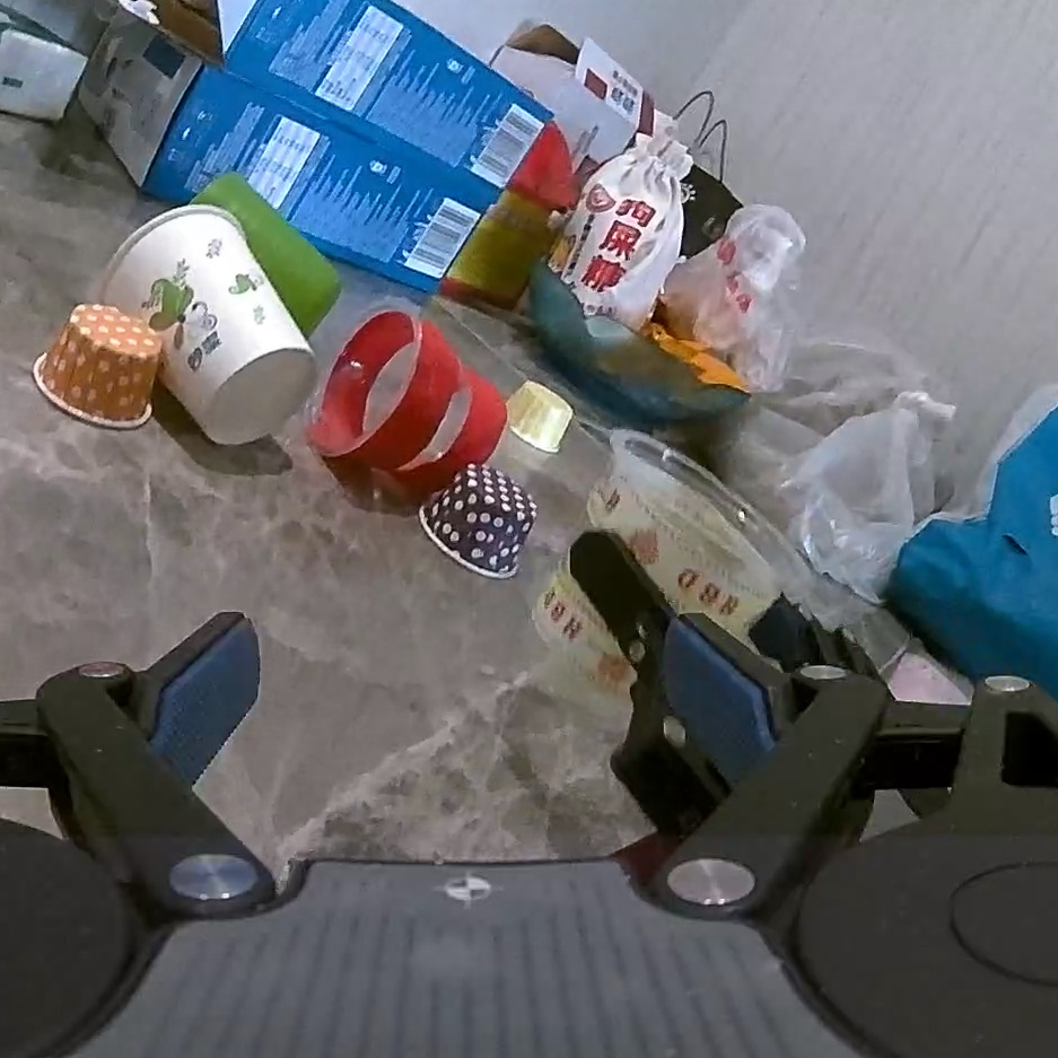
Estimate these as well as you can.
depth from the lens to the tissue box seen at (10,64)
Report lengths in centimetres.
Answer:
Roughly 51.4 cm from the viewpoint.
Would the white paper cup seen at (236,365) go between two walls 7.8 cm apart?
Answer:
yes
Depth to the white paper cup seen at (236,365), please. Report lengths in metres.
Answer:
Roughly 0.295 m.
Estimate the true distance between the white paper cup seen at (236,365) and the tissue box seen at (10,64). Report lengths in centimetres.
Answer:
About 41.4 cm, straight-line.
